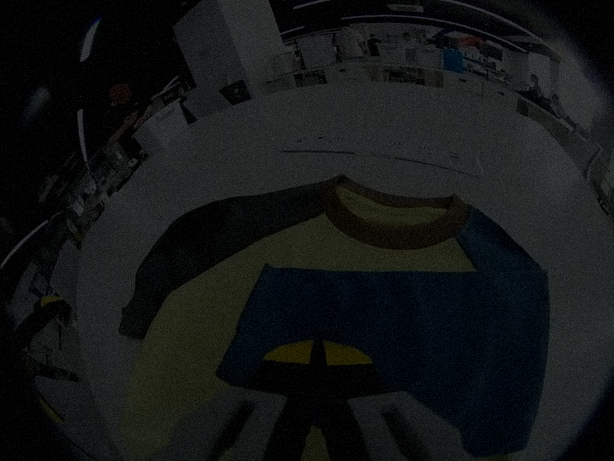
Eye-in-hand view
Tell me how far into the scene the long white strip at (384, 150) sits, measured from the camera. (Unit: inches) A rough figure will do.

9 inches

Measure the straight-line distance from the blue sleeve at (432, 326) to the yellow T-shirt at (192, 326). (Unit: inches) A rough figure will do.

7 inches

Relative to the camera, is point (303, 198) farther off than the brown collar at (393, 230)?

yes

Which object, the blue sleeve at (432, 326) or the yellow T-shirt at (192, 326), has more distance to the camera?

the yellow T-shirt

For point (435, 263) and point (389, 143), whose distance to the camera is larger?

point (389, 143)

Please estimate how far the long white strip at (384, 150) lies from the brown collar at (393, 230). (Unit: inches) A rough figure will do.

6 inches

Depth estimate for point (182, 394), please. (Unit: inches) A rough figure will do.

4 inches

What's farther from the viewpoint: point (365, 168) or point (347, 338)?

point (365, 168)

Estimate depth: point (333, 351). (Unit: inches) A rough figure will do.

4 inches

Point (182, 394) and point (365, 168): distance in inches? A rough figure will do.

12 inches

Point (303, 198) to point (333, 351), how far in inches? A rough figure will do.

6 inches

